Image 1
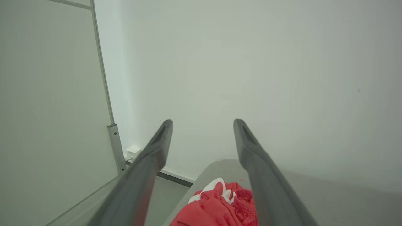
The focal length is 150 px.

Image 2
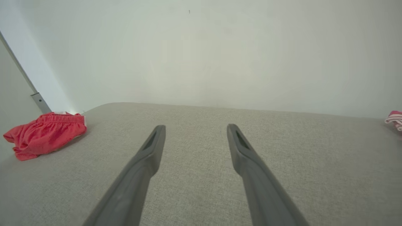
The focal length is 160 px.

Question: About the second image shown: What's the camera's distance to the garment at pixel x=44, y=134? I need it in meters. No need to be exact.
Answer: The z-distance from the camera to the garment at pixel x=44, y=134 is 0.32 metres.

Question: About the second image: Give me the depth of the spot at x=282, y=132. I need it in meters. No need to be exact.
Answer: The camera sees the spot at x=282, y=132 at a depth of 0.27 metres.

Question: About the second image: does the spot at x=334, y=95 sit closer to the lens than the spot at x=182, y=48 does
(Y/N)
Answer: Y

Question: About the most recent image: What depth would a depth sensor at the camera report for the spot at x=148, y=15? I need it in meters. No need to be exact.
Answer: The distance from the camera to the spot at x=148, y=15 comes out to 0.51 metres.

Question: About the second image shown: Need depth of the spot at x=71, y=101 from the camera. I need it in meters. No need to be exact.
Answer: From the look of it, the spot at x=71, y=101 is 0.98 metres from the camera.

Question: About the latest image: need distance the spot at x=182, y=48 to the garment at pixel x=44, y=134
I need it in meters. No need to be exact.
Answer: The actual distance between the spot at x=182, y=48 and the garment at pixel x=44, y=134 is close to 0.44 metres.

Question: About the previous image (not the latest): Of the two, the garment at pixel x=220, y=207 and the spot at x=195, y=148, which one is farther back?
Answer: Of the garment at pixel x=220, y=207 and the spot at x=195, y=148, the more distant from the viewpoint is the spot at x=195, y=148.

